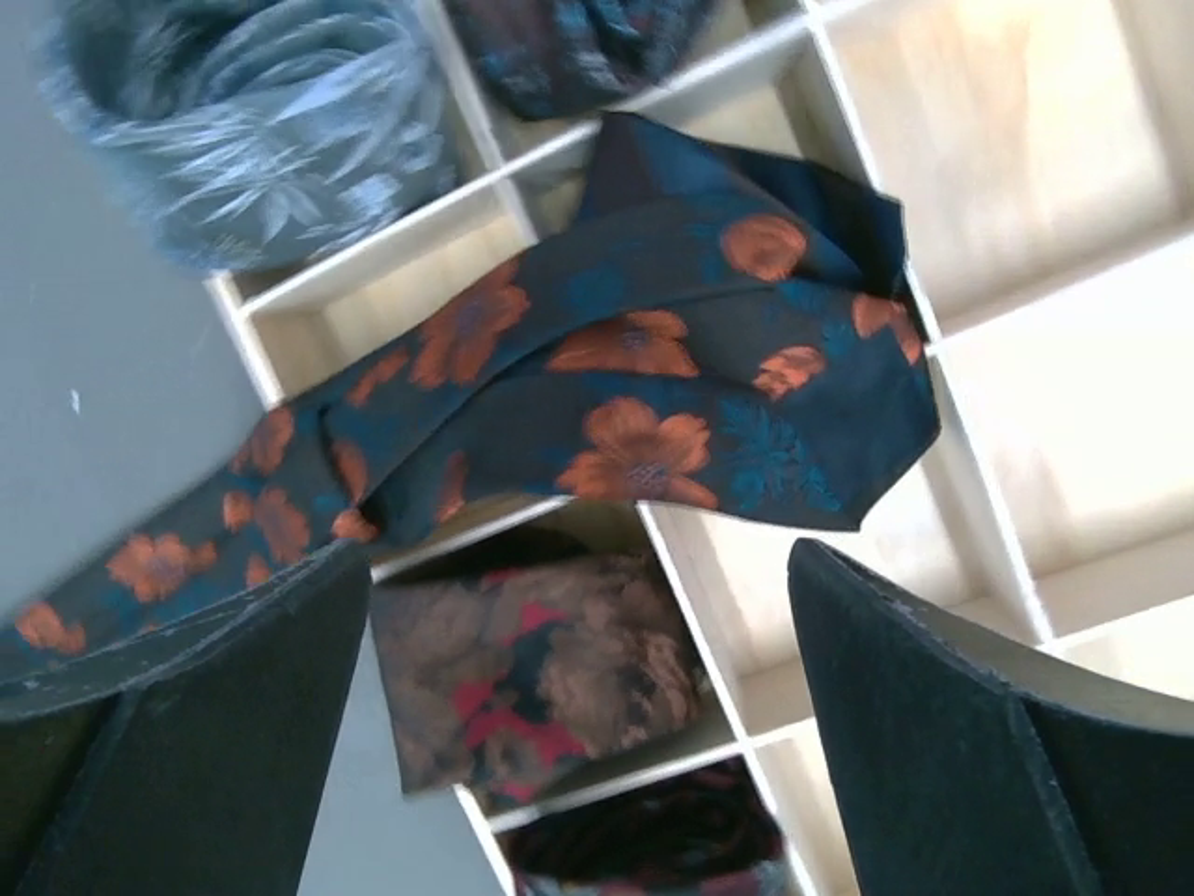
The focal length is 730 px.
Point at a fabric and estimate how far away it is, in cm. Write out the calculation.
Pixel: (263, 131)
Edges: (75, 135), (450, 135)
Size in pixels = 450 - 75 = 375 px
Real size ~ 10.5 cm
Depth = focal length * real size / size in pixels = 730 * 10.5 / 375 = 20.4 cm
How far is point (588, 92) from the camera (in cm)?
21.8
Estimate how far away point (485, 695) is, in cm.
24.4
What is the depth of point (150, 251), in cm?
31.7
